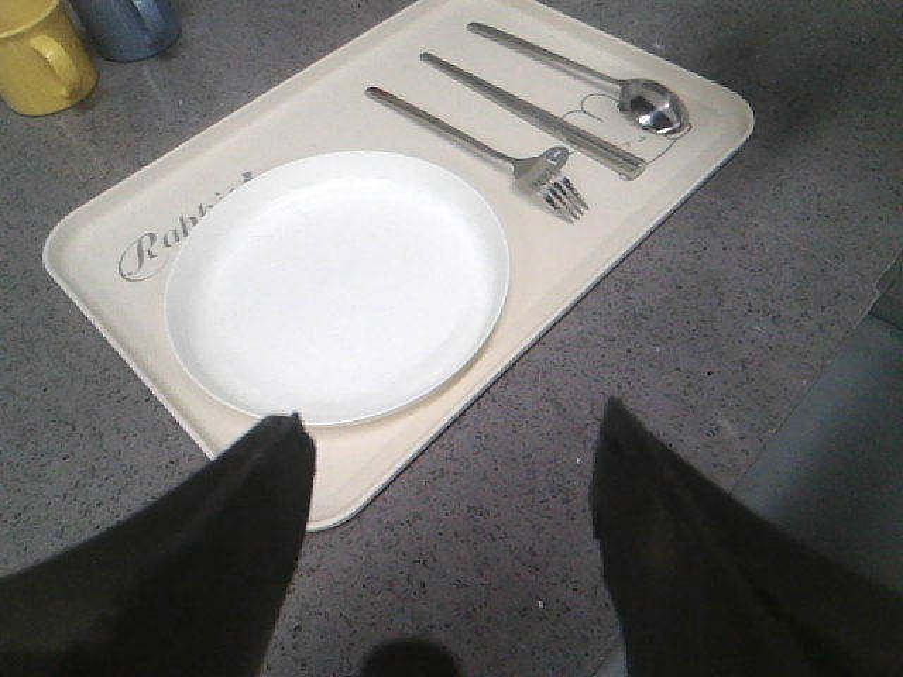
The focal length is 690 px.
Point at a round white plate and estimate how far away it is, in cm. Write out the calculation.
Position in the image: (336, 287)
Edges: (168, 331), (505, 247)
Span in pixels = √((505 - 168)² + (331 - 247)²) = 347 px
Actual span ≈ 18.1 cm
Depth = focal length × actual span / span in pixels = 690 × 18.1 / 347 = 36.0 cm
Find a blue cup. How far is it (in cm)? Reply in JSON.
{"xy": [131, 23], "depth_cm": 50.4}
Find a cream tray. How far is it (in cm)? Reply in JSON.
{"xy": [354, 481], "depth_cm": 32.0}
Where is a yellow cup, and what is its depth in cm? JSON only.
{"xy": [41, 58], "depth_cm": 46.2}
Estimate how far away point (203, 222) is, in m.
0.40
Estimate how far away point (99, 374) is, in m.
0.37
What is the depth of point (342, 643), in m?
0.28
